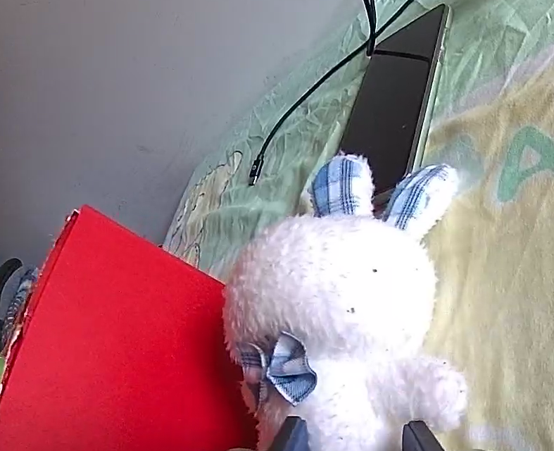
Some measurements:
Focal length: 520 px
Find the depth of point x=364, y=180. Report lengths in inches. About 9.2 inches.
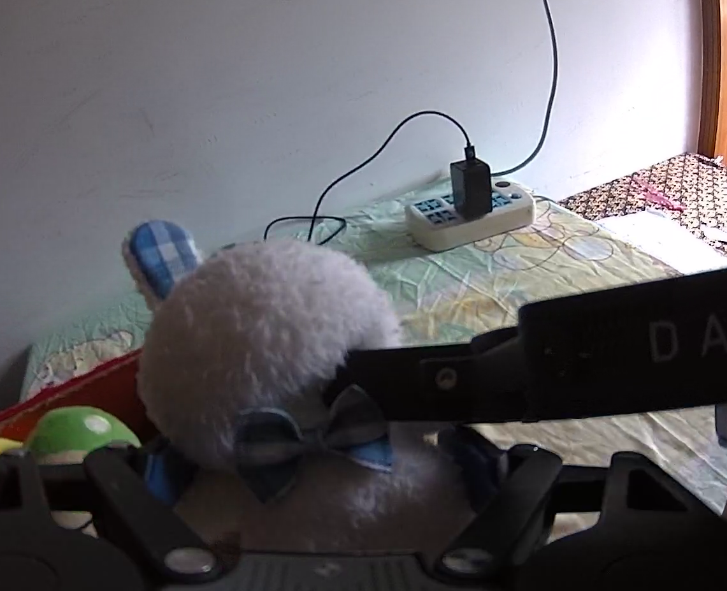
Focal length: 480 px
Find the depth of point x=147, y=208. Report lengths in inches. About 22.4 inches.
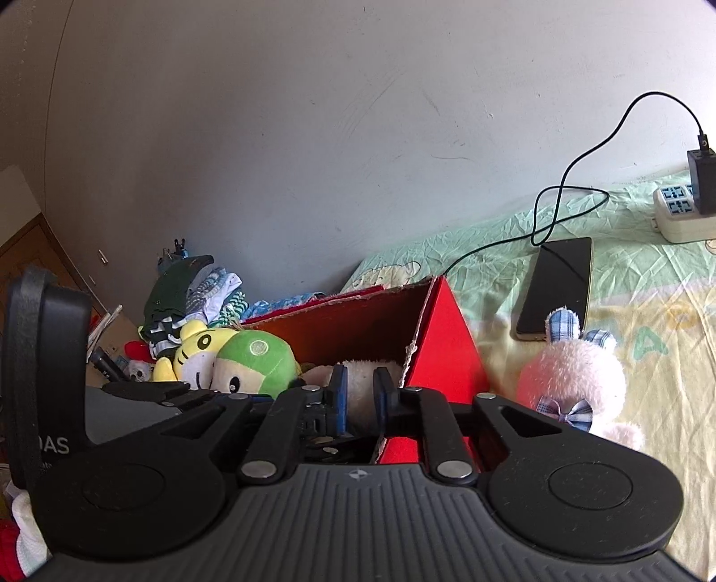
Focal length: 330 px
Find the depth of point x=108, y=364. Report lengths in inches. About 31.7 inches.
